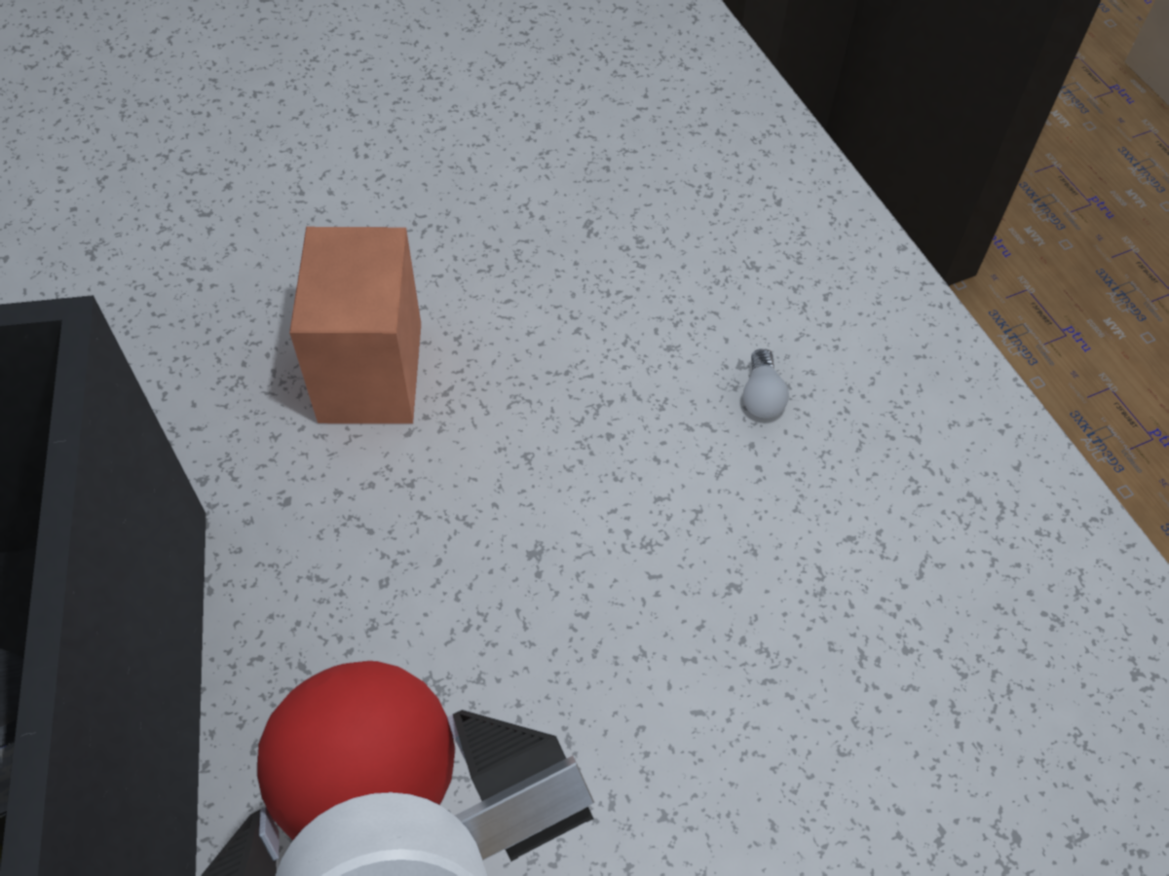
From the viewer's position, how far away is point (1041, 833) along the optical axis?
1.694ft

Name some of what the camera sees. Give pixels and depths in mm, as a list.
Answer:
- bulb [765, 386]: 611 mm

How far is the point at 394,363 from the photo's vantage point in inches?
22.70

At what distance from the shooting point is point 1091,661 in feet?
1.834

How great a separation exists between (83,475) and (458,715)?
0.505 feet

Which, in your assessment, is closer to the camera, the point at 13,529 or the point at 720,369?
the point at 13,529

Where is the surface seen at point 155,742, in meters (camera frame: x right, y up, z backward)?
(-0.166, -0.118, -0.464)

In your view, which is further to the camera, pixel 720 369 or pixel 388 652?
pixel 720 369

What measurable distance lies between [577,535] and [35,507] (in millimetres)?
251

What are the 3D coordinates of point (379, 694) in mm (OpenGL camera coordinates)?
(-68, -85, -398)

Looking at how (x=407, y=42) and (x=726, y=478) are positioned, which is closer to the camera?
(x=726, y=478)

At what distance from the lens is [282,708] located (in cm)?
40.4

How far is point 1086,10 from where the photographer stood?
4.020 ft

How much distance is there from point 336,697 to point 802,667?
243mm

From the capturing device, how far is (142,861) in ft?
1.418

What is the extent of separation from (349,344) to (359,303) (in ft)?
0.066

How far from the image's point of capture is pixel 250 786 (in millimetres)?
521

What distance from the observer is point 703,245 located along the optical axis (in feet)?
2.270
